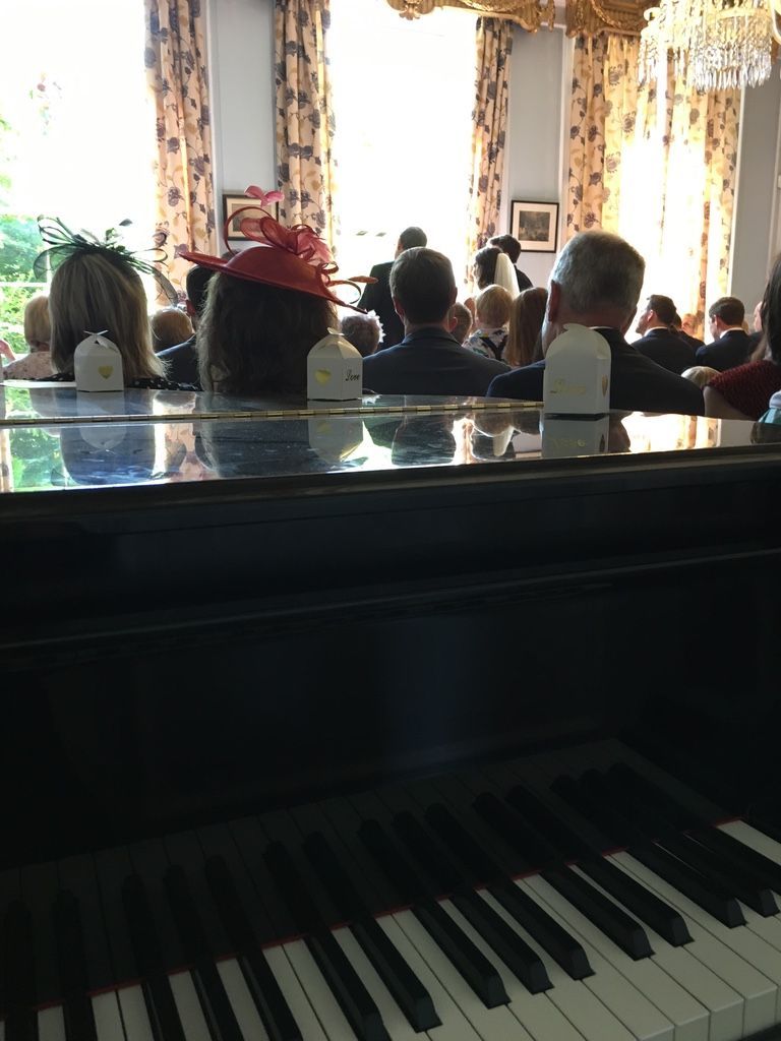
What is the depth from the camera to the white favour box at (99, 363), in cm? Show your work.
Edge pixels: (98, 333), (98, 393)
Physical span across the view ≈ 15.4 cm
Span in pixels = 393 - 333 = 60 px
Focal length ≈ 920 px
Depth = focal length * physical span / span in pixels = 920 * 15.4 / 60 = 236.1 cm
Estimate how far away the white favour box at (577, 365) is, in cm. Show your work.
Edge pixels: (578, 325), (578, 417)
Physical span across the view ≈ 14.5 cm
Span in pixels = 417 - 325 = 92 px
Depth = focal length * physical span / span in pixels = 920 * 14.5 / 92 = 145.0 cm
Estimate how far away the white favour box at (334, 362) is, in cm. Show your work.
Edge pixels: (334, 330), (334, 401)
Physical span across the view ≈ 15.6 cm
Span in pixels = 401 - 330 = 71 px
Depth = focal length * physical span / span in pixels = 920 * 15.6 / 71 = 202.1 cm
